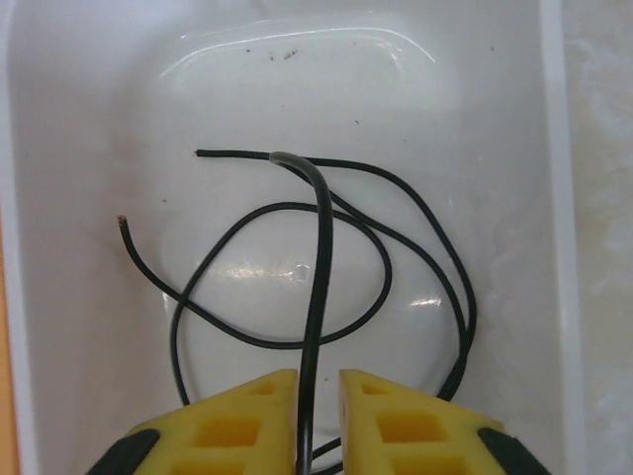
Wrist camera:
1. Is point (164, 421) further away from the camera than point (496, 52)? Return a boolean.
false
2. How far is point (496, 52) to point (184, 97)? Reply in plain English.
roughly 12.7 cm
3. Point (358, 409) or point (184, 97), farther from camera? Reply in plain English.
Point (184, 97) is the farther one.
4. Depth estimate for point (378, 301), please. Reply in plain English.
Around 16.5 cm.
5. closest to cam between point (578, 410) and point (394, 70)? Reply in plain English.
It looks like point (578, 410) is nearer.
